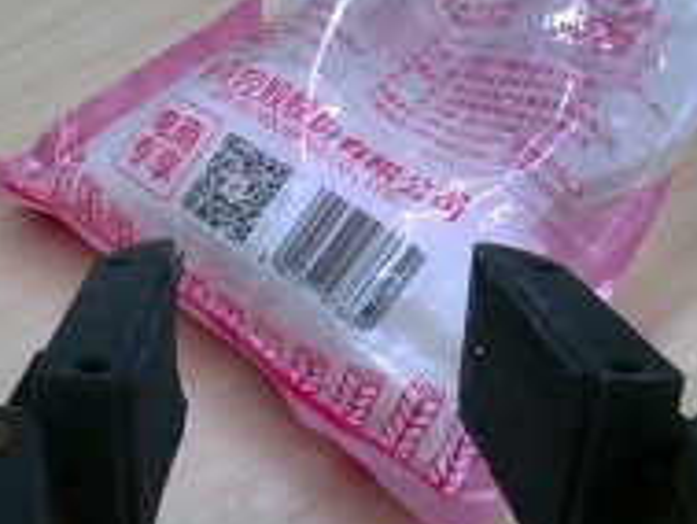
Estimate the camera's range to the bag at (414, 160).
(a) 62.8 centimetres
(b) 19.0 centimetres
(c) 42.2 centimetres
(d) 28.4 centimetres
b
Along the viewing direction, how far away is the spot at pixel (695, 238)?
(a) 5.9 centimetres
(b) 14.6 centimetres
(c) 9.2 centimetres
(d) 22.9 centimetres
d
Quick check: how far is the spot at pixel (5, 496) from the bag at (414, 160)?
(a) 6.6 centimetres
(b) 14.2 centimetres
(c) 9.7 centimetres
(d) 4.5 centimetres
b
distance camera the spot at pixel (267, 160)
(a) 149.7 centimetres
(b) 37.6 centimetres
(c) 18.8 centimetres
(d) 75.0 centimetres
c
